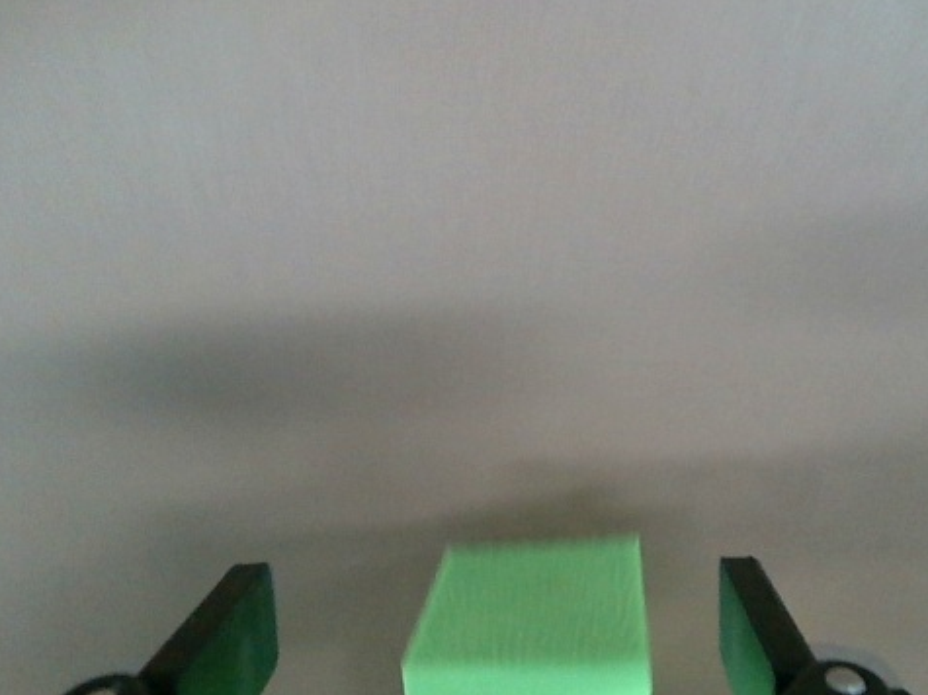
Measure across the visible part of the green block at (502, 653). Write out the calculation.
True size ≈ 5.8 cm
Opposite edges: (404, 657), (646, 648)
Apparent size = sqrt((646 - 404)^2 + (657 - 648)^2) = 242 px
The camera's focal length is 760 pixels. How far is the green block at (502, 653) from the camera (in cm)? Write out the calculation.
Depth = focal length * true size / apparent size = 760 * 5.8 / 242 = 18.2 cm
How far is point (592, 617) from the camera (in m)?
0.193
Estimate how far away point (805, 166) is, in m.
0.217
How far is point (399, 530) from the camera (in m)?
0.242
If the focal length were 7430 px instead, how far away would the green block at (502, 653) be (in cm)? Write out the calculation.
Depth = focal length * true size / apparent size = 7430 * 5.8 / 242 = 178.1 cm
